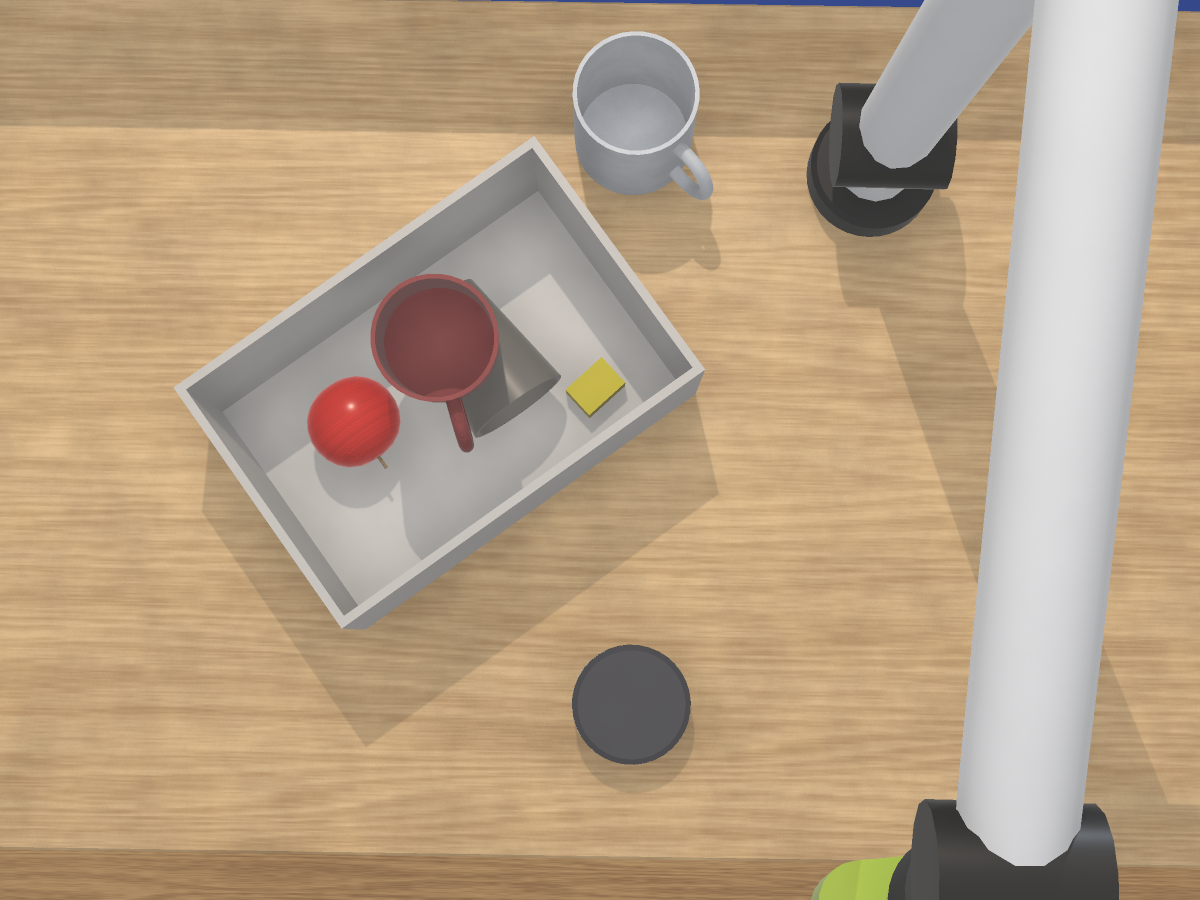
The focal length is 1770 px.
Question: Let me check the distance from the can seen at <631, 704> to the surface at <494, 254>. In m, please. Just the number.
Answer: 0.35

Question: Let me check the distance from the mug seen at <436, 343> to the block seen at <595, 387>. In m, please. Just the number.
Answer: 0.13

Question: Let me check the distance from the surface at <1066, 619> to the surface at <881, 193>. In m, please. Just the number.
Answer: 0.60

Question: Let me check the distance from the surface at <727, 715> to the surface at <437, 304>. In m, please. Just the number.
Answer: 0.37

